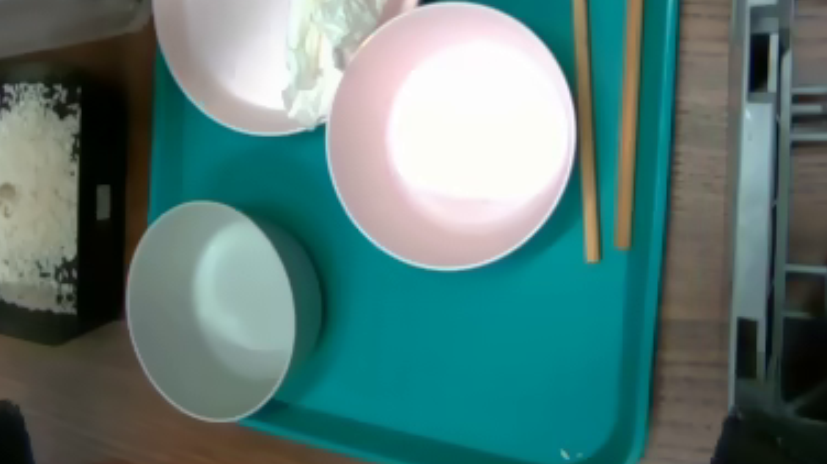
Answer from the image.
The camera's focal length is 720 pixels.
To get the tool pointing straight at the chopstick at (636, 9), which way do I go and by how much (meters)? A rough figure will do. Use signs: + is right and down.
(0.12, -0.01)
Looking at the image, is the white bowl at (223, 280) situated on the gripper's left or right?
left
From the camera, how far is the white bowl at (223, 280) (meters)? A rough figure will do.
0.44
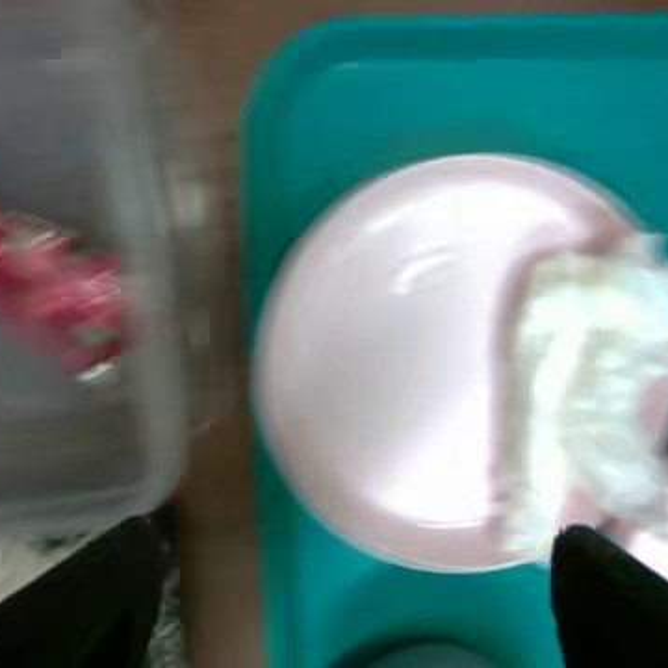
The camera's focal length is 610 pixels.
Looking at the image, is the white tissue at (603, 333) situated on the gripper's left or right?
right
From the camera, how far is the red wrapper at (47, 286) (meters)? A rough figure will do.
0.22
